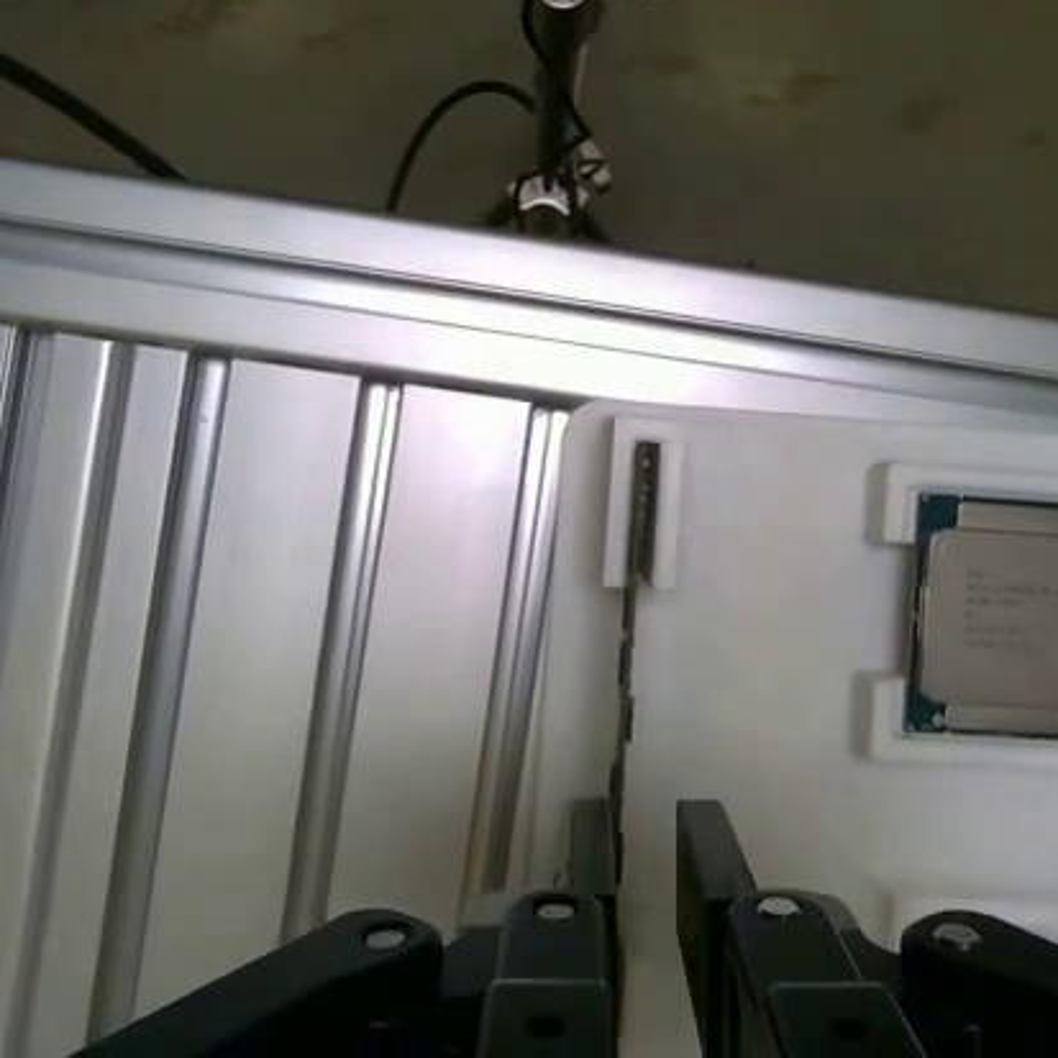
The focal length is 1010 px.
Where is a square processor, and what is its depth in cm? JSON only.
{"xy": [1015, 577], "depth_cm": 21.7}
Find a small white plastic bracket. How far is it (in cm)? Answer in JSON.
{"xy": [634, 431], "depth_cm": 20.5}
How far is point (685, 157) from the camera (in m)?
1.12
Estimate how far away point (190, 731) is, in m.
0.23
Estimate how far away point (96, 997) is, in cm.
22.5
